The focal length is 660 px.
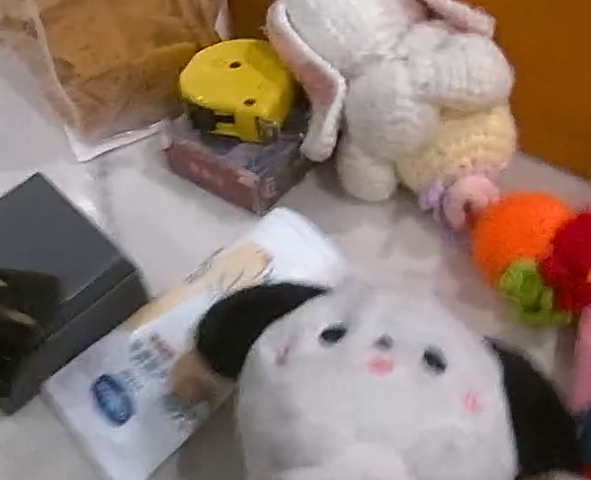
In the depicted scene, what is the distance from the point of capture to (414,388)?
6.47 inches

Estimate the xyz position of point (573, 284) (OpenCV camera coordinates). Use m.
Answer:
(0.097, 0.013, 0.221)

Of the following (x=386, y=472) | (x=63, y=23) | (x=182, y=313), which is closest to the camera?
(x=386, y=472)

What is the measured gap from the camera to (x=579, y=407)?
209 millimetres

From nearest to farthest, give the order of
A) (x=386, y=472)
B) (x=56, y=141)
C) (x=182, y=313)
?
(x=386, y=472)
(x=182, y=313)
(x=56, y=141)

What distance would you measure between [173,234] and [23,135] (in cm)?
12.5

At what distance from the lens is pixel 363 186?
0.910 feet

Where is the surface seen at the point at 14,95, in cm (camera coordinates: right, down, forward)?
(-16.5, -9.0, 37.2)

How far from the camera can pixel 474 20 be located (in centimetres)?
24.6

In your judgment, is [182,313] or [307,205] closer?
[182,313]

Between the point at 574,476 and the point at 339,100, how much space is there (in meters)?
0.16

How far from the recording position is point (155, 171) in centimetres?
31.4

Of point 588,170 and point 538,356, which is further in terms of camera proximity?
point 588,170

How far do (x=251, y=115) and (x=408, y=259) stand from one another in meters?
0.09

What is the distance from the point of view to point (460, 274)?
0.872 feet

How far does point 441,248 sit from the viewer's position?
27.4 centimetres

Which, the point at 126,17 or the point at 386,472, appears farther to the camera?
the point at 126,17

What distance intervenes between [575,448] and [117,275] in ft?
0.54

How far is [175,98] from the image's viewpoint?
0.32m

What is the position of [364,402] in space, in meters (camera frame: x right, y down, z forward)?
(0.017, 0.039, 0.161)

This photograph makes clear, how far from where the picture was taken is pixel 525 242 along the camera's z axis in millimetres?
230

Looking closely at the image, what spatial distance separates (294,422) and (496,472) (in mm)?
53

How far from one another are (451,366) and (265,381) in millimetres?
49
